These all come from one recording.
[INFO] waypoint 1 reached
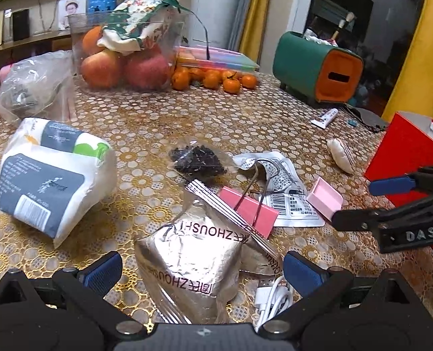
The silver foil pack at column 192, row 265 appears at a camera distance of 14 cm.
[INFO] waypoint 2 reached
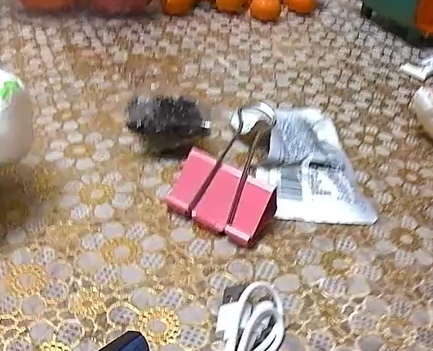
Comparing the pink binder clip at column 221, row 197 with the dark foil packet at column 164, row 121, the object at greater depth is the dark foil packet.
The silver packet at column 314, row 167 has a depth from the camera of 27 cm.
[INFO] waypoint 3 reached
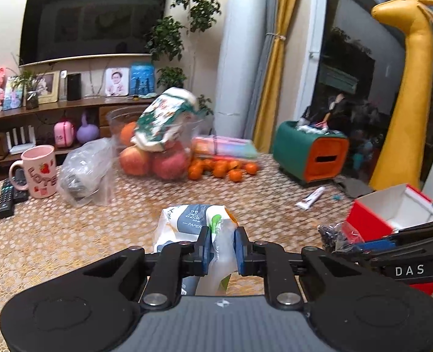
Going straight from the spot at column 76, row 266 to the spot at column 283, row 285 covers 32 cm.
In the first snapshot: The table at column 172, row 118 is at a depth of 35 cm.
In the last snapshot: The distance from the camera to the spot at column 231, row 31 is 146 cm.
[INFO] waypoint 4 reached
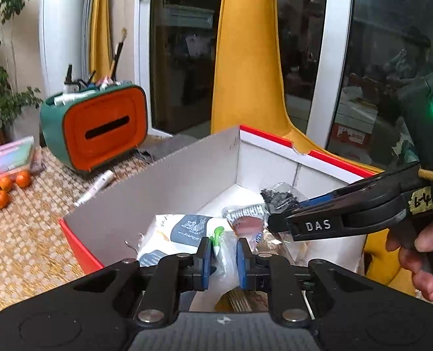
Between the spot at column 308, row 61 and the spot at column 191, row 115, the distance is 105 cm.
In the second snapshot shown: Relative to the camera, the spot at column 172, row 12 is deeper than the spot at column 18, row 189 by 24 cm.
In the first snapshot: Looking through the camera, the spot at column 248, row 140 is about 33 cm away.
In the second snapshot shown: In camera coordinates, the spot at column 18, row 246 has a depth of 22 cm.
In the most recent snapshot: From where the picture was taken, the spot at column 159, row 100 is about 160 cm away.
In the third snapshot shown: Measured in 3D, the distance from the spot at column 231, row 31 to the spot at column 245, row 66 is 30 cm.
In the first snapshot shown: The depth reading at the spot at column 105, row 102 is 36 cm.
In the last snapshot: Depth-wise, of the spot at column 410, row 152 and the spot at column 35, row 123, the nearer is the spot at column 410, row 152.
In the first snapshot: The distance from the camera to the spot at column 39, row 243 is 16 cm.
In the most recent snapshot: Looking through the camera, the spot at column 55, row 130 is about 35 cm away.
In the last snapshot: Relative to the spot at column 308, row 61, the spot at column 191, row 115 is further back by 85 cm.
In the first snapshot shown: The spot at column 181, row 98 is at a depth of 41 cm.
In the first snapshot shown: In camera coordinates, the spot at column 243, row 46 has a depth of 145 cm.
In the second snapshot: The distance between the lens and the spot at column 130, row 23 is 47 cm.
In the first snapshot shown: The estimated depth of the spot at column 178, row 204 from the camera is 22 cm.
